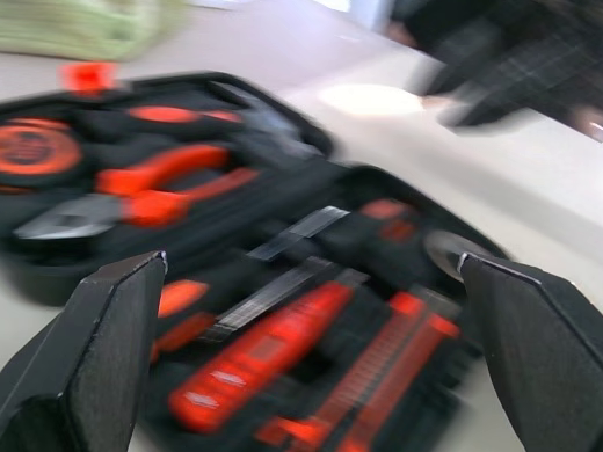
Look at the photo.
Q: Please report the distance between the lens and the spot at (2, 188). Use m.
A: Roughly 0.192 m.
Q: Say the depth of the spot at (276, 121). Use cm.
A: 32.2 cm from the camera.
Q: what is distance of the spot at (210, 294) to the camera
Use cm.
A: 18.9 cm or so.
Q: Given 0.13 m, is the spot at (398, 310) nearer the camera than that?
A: No
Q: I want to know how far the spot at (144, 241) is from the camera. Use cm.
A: Depth: 19.2 cm.
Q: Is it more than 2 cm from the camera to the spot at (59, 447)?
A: Yes
